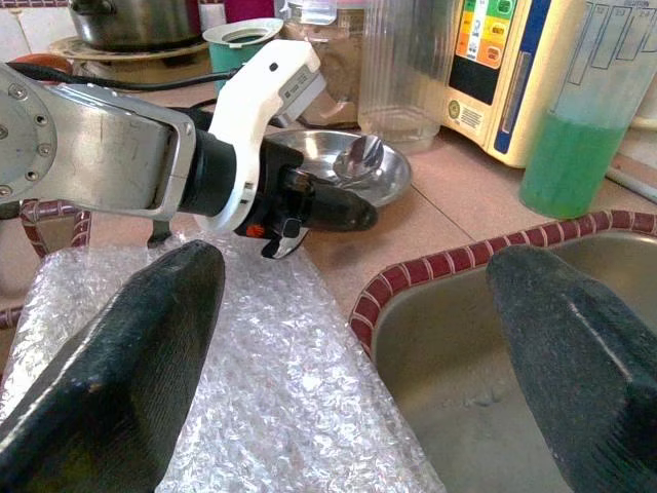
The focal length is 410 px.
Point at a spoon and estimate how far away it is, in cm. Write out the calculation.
Location: (361, 158)
Endpoints: (338, 177), (382, 142)
Size in the image = sqrt((382 - 338)^2 + (177 - 142)^2) = 56 px
Real size ≈ 5.2 cm
Distance = focal length * real size / size in the image = 410 * 5.2 / 56 = 38.1 cm
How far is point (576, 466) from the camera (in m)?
0.07
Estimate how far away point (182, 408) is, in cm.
7.4
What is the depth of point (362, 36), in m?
0.43
